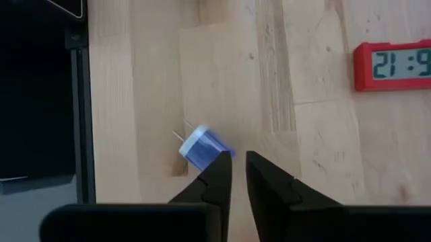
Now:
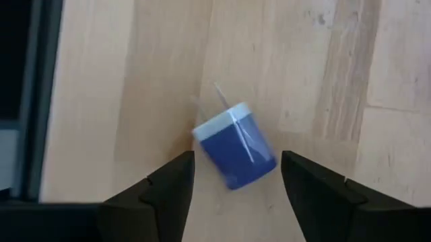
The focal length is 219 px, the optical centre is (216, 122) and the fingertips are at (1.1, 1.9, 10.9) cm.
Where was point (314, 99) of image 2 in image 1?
[259, 107]
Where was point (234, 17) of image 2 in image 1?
[195, 69]
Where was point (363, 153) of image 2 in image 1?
[301, 136]
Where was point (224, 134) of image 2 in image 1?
[195, 148]
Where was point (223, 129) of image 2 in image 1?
[193, 144]
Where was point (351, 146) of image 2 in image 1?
[292, 134]
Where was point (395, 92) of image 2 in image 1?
[311, 91]
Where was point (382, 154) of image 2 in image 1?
[315, 134]
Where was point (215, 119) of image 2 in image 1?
[188, 140]
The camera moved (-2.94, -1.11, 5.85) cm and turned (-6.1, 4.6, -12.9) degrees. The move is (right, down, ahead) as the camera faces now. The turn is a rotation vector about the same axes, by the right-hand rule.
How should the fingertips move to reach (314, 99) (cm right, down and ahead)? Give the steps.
In image 1: (259, 107)
Lens distortion: small
Without the rotation = (259, 107) rotated by (6.1, -4.6, 12.9) degrees = (246, 92)
Shift in x = 246 - 314 = -68 px
Pixels from centre = 246 - 216 = 30 px
Depth = (focal length × move right - pixels from centre × move ahead) / shift = (219 × (-2.94) - 30 × 5.85) / (-68) = (-643.86 - 175.5) / (-68) = -819.36 / (-68) = 12.0 cm
Right of the camera = (x - centre x) × depth / focal length = (314 - 216) × 12.0 / 219 = 5.4 cm
Down from the camera = (y - centre y) × depth / focal length = (99 - 122) × 12.0 / 219 = -1.3 cm
From the fingertips = (right, down, depth) - fingertips = (5.4, -1.3, 12.0) - (1.1, 1.9, 10.9) = (4.3, -3.2, 1.1) cm
Between the fingers? no
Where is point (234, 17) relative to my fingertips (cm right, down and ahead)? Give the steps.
In image 1: (195, 69)
Lens distortion: small
Without the rotation = (195, 69) rotated by (6.1, -4.6, 12.9) degrees = (192, 38)
Shift in x = 192 - 234 = -42 px
Pixels from centre = 192 - 216 = -24 px
Depth = (focal length × move right - pixels from centre × move ahead) / shift = (219 × (-2.94) - (-24) × 5.85) / (-42) = (-643.86 - (-140.4)) / (-42) = -503.46 / (-42) = 12.0 cm
Right of the camera = (x - centre x) × depth / focal length = (234 - 216) × 12.0 / 219 = 1.0 cm
Down from the camera = (y - centre y) × depth / focal length = (17 - 122) × 12.0 / 219 = -5.8 cm
From the fingertips = (right, down, depth) - fingertips = (1.0, -5.8, 12.0) - (1.1, 1.9, 10.9) = (-0.1, -7.7, 1.1) cm
Between the fingers? no
